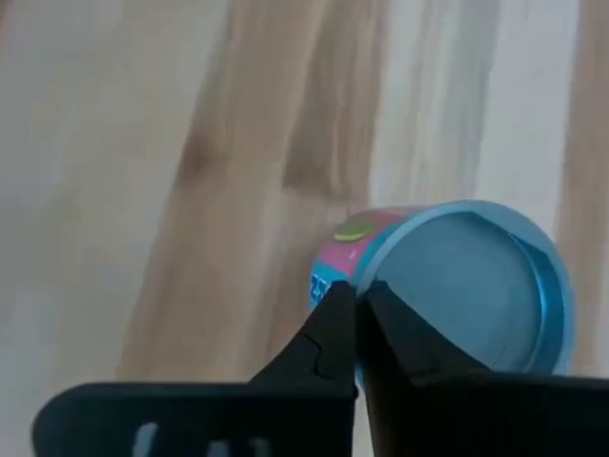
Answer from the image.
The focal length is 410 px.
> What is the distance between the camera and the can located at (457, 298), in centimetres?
12.0 cm
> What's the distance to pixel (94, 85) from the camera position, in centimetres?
17.6 cm
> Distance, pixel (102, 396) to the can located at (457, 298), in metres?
0.106 m
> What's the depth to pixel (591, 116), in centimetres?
20.7 cm
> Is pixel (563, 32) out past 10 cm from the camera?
yes
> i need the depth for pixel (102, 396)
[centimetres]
3.5 cm
